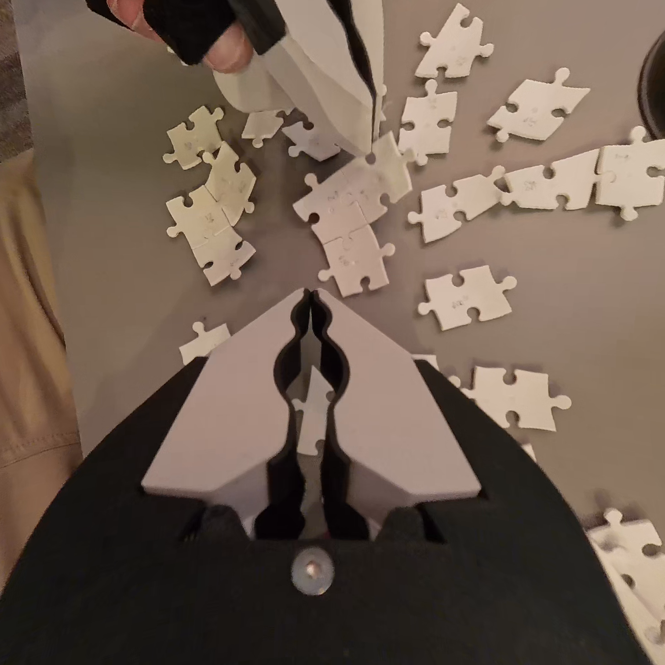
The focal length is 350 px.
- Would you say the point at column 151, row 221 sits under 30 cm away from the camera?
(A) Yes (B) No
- A
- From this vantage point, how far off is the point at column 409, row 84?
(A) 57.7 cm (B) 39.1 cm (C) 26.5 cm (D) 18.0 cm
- D
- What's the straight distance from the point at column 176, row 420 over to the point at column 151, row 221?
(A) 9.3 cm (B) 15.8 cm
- B
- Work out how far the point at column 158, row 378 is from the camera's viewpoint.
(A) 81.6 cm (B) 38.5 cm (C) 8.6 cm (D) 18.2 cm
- D
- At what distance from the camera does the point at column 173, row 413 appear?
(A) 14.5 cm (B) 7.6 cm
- B
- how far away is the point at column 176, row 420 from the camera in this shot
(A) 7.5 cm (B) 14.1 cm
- A
